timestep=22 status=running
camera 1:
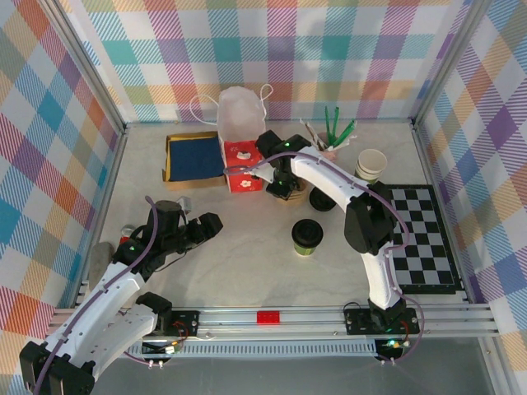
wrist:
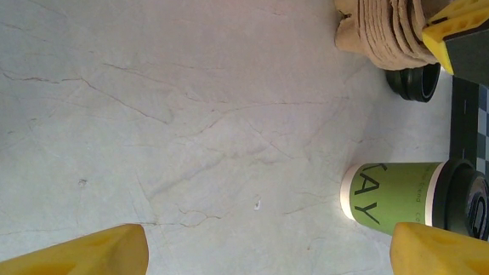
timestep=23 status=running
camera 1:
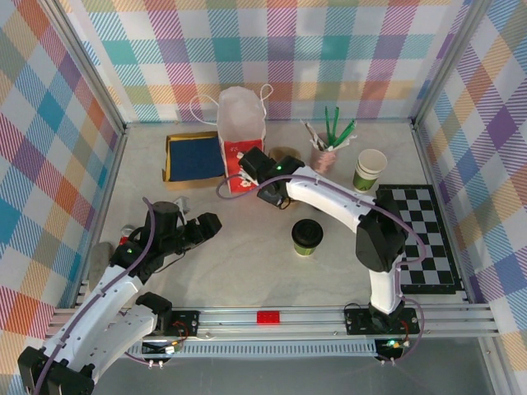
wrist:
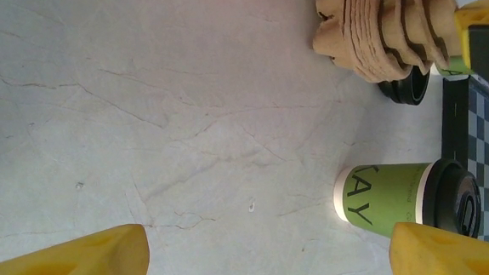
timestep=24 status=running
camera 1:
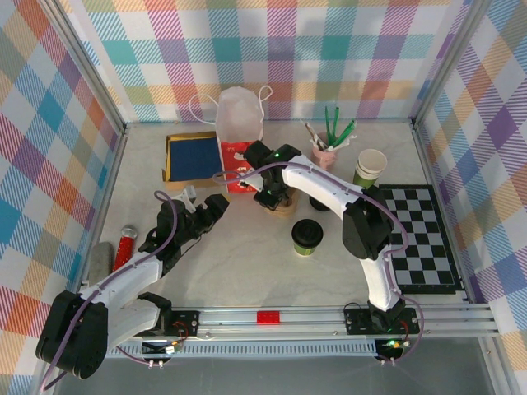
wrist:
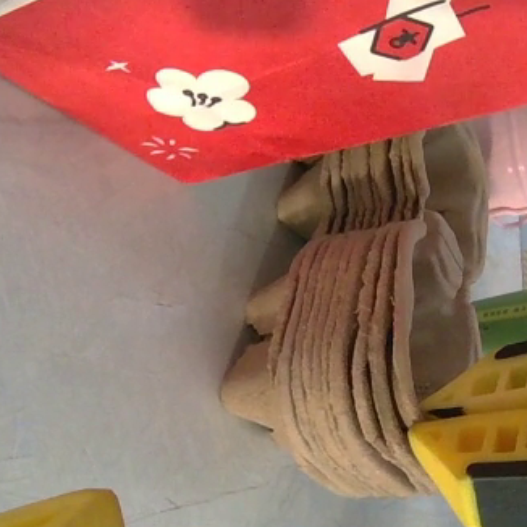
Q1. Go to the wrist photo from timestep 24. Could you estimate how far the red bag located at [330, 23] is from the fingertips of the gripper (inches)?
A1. approx 5 inches

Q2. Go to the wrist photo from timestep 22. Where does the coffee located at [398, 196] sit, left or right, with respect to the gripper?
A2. Right.

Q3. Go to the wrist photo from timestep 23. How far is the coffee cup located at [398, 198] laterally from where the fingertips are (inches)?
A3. Best guess: 5 inches to the right.

